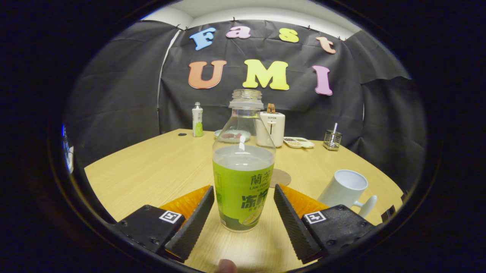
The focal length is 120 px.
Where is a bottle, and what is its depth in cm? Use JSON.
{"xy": [243, 157], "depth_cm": 10.4}
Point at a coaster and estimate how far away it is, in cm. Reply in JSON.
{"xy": [281, 177], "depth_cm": 29.8}
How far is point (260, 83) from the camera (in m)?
0.777
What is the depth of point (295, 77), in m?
0.741
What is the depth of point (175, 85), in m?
0.750
